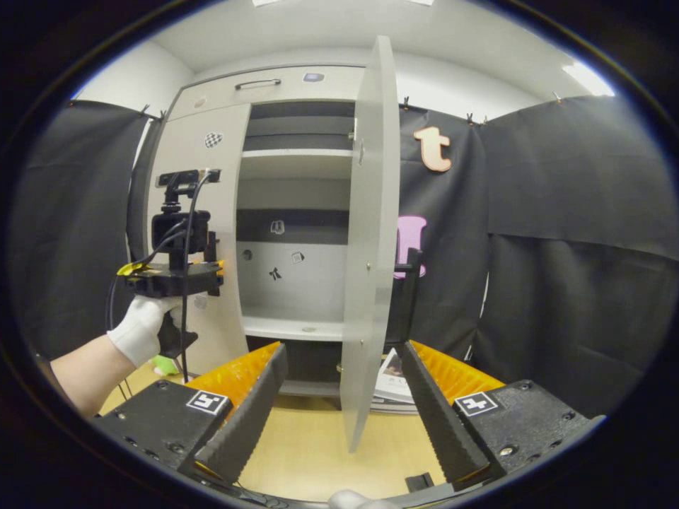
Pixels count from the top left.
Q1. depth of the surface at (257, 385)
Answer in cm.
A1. ~9.1 cm

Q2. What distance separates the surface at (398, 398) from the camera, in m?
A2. ~0.569 m

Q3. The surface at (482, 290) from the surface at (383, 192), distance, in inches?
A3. ~44.4 in

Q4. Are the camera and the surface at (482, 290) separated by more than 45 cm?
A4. yes

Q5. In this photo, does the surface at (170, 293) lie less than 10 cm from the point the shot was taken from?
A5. no

